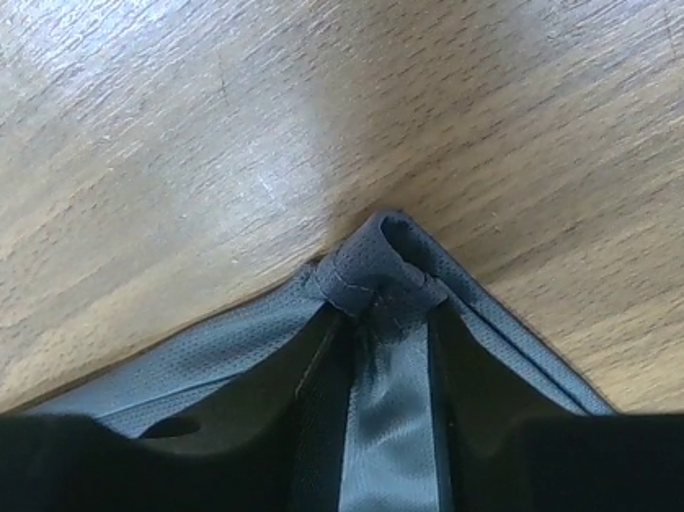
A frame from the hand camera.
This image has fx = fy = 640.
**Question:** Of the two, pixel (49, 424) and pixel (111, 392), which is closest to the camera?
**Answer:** Pixel (49, 424)

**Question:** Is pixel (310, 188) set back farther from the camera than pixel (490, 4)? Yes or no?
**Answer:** Yes

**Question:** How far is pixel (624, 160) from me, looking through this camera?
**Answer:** ~5 in

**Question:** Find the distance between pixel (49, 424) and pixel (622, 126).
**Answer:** ~4 in

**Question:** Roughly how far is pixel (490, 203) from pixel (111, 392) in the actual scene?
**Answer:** ~5 in

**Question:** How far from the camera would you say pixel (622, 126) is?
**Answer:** ~5 in

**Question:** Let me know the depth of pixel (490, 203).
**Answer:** ~5 in

